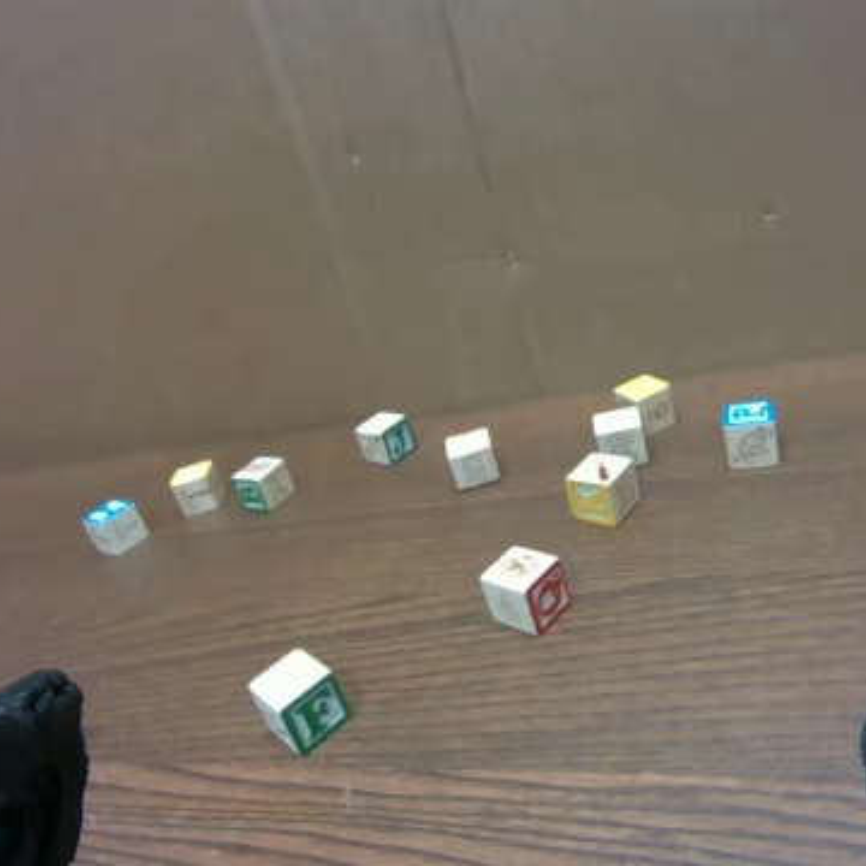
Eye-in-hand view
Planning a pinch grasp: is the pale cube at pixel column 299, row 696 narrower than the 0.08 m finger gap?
Yes
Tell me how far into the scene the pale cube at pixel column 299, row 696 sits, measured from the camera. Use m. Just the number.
0.347
